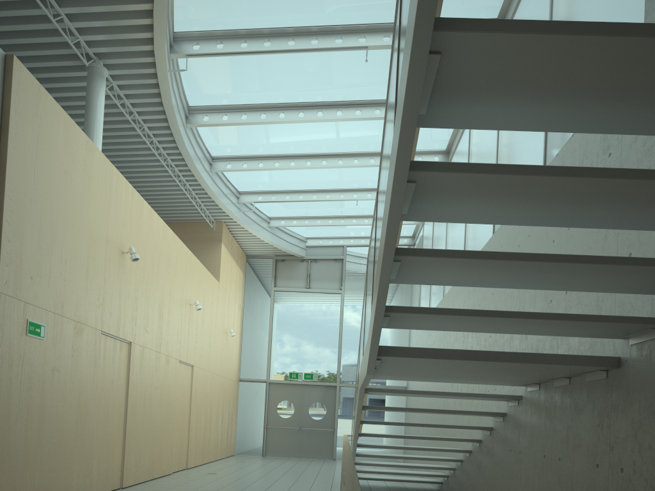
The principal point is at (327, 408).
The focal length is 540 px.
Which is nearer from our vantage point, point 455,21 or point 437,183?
point 455,21

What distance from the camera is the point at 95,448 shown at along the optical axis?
668 centimetres

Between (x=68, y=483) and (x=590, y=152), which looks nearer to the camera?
(x=590, y=152)

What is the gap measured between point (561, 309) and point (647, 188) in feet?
8.06

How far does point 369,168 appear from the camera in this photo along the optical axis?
10852mm

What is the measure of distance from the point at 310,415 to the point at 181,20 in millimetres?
10094

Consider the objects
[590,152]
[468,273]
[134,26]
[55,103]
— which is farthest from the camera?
[134,26]

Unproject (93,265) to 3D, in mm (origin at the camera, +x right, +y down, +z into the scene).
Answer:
(-2724, -1661, 6332)

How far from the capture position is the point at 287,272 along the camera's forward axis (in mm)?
15436

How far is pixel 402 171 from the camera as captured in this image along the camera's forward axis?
73.8 inches

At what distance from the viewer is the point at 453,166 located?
1.94 meters

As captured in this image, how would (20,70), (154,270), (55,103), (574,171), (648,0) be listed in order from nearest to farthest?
(574,171) < (648,0) < (20,70) < (55,103) < (154,270)

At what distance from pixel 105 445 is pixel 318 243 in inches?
401

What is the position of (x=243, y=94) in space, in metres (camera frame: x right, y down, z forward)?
(-1.27, -4.73, 8.20)

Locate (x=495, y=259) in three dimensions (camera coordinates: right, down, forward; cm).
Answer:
(75, -66, 242)

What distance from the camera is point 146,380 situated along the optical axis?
26.9 feet

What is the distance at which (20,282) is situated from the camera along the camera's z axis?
16.2ft

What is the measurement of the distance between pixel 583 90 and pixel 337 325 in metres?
13.7

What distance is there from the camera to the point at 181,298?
970 centimetres

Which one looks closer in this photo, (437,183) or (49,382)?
(437,183)

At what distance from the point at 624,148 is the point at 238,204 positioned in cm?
985

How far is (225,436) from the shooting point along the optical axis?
1386 cm

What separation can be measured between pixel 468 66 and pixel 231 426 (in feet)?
43.7
